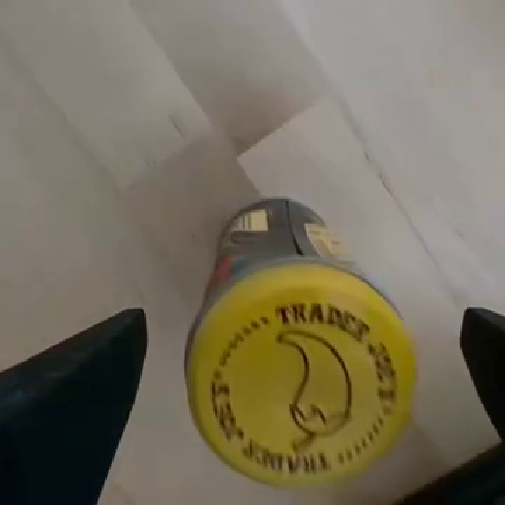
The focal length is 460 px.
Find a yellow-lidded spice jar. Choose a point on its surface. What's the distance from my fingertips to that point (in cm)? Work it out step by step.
Where the fingertips would meet: at (308, 331), depth ≈ 10.9 cm
Yellow-lidded spice jar: at (302, 378), depth ≈ 9.1 cm
Forward = object depth − fingertip depth = 9.1 − 10.9 = -1.8 cm
Right of the fingertips ≈ -0.3 cm
Down from the fingertips ≈ 0.6 cm
Distance = √(forward² + right² + down²) = √((-1.8)² + (-0.3)² + 0.6²) = 1.9 cm
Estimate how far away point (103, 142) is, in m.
0.184
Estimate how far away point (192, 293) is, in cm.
20.2
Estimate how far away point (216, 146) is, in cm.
18.5
